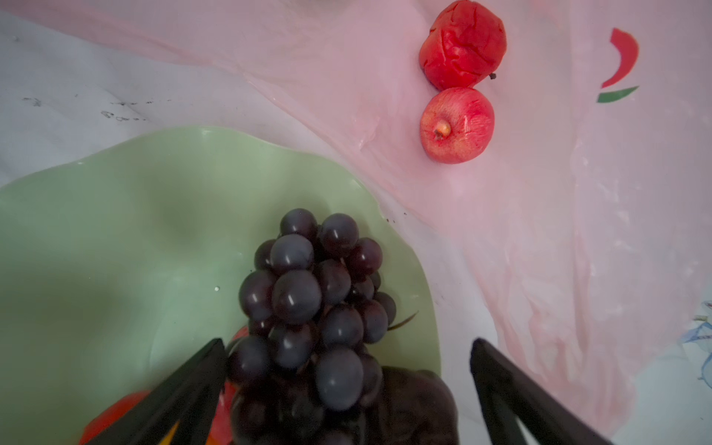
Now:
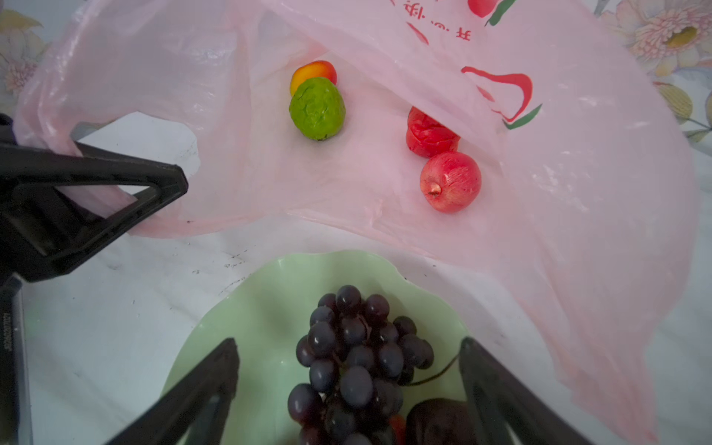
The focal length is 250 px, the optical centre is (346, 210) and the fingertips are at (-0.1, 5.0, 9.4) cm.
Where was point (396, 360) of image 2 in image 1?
[380, 329]
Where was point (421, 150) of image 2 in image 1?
[439, 71]
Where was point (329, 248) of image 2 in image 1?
[291, 146]
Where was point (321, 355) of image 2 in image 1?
[297, 323]
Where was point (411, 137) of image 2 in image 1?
[436, 47]
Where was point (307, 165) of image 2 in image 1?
[285, 13]
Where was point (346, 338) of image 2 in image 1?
[326, 295]
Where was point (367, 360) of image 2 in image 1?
[355, 333]
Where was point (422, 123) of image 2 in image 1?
[459, 36]
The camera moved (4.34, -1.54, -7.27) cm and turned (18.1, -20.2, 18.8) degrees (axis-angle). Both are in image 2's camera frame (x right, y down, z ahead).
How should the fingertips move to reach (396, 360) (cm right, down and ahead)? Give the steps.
Same point in image 1: (380, 329)
Lens distortion: small
With the camera's turn undone = (380, 329) rotated by (-18.1, 20.2, -18.8) degrees = (575, 437)
Parallax in x = 575 - 396 = 179 px
Pixels from centre = 575 - 346 = 229 px
Depth = (focal length * move right - pixels from centre * move ahead) / parallax = (250 * 4.34 - 229 * (-7.27)) / 179 = (1085 - (-1664.83)) / 179 = 2749.83 / 179 = 15.4 cm
Right of the camera ~ 3.1 cm
Down from the camera ~ 8.7 cm
Offset = (right, down, depth) - fingertips = (3.1, 8.7, 15.4) - (-0.1, 5.0, 9.4) = (3.2, 3.7, 6.0) cm
If I closed now, would that point be between the fingertips? no
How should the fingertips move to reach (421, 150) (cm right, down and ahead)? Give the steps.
Same point in image 1: (439, 71)
Lens distortion: small
With the camera's turn undone = (439, 71) rotated by (-18.1, 20.2, -18.8) degrees = (491, 110)
Parallax in x = 491 - 421 = 70 px
Pixels from centre = 491 - 346 = 145 px
Depth = (focal length * move right - pixels from centre * move ahead) / parallax = (250 * 4.34 - 145 * (-7.27)) / 70 = (1085 - (-1054.15)) / 70 = 2139.15 / 70 = 30.6 cm
Right of the camera ~ 9.3 cm
Down from the camera ~ -7.0 cm
Offset = (right, down, depth) - fingertips = (9.3, -7.0, 30.6) - (-0.1, 5.0, 9.4) = (9.4, -12.0, 21.2) cm
If I closed now, would that point be between the fingertips? no
